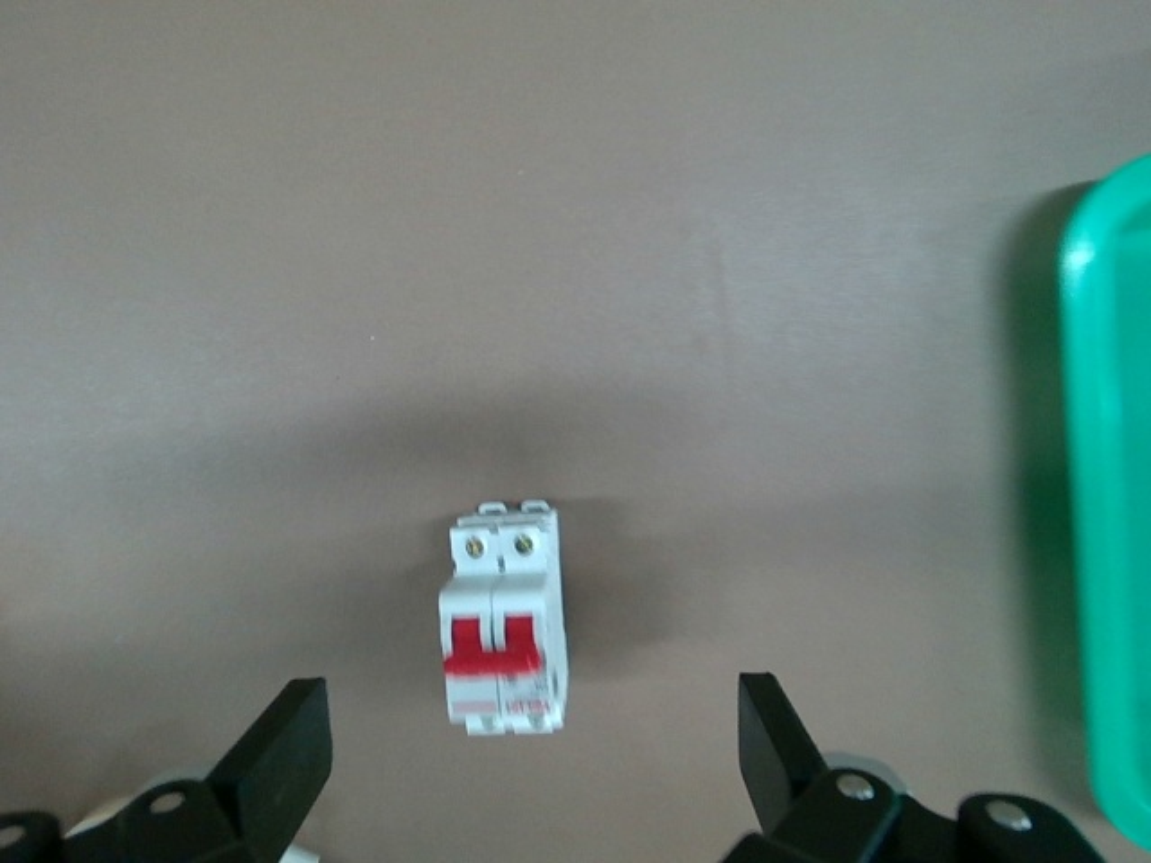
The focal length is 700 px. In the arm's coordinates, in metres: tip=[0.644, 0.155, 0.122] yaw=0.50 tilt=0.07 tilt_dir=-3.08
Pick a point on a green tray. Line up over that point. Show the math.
Green tray: at (1105, 252)
Where the gripper would land: (567, 563)
Gap right in the picture ≈ 0.190 m
Gap up in the picture ≈ 0.114 m
Picture right, in the arm's axes = (cos(yaw), sin(yaw)) = (cos(0.50), sin(0.50)) = (0.878, 0.479)
Picture up, in the arm's axes = (-sin(yaw), cos(yaw)) = (-0.479, 0.878)
Move = gap right × picture right + gap up × picture up = 0.190 × (0.878, 0.479) + 0.114 × (-0.479, 0.878) = (0.112, 0.191) m
Target = tip + move = (0.644, 0.155) + (0.112, 0.191) = (0.756, 0.346) m
Length of the move = √(0.112² + 0.191²) = 0.221 m
Lined up already (within 0.02 m)? 0.221 ≥ 0.02, so no
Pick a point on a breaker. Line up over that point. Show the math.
Breaker: at (500, 601)
Where the gripper would land: (567, 563)
Gap right in the picture ≈ -0.018 m
Gap up in the picture ≈ 0.000 m
Picture right, in the arm's axes = (cos(yaw), sin(yaw)) = (cos(0.50), sin(0.50)) = (0.878, 0.479)
Picture up, in the arm's axes = (-sin(yaw), cos(yaw)) = (-0.479, 0.878)
Move = gap right × picture right + gap up × picture up = -0.018 × (0.878, 0.479) + 0.000 × (-0.479, 0.878) = (-0.016, -0.009) m
Target = tip + move = (0.644, 0.155) + (-0.016, -0.009) = (0.628, 0.146) m
Length of the move = √((-0.016)² + (-0.009)²) = 0.018 m
Lined up already (within 0.02 m)? 0.018 < 0.02, so yes
